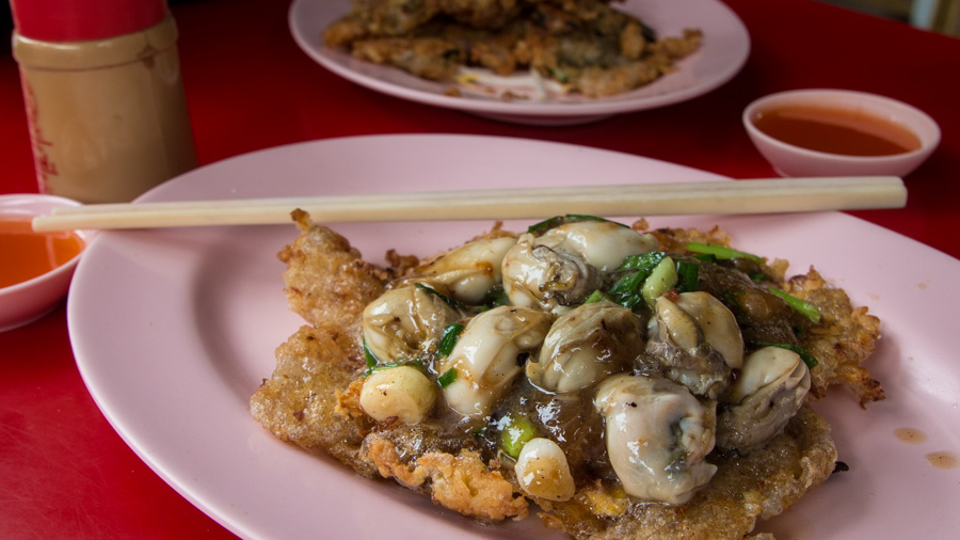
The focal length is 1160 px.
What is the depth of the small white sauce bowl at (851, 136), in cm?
42.2
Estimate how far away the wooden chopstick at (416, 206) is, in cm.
34.8
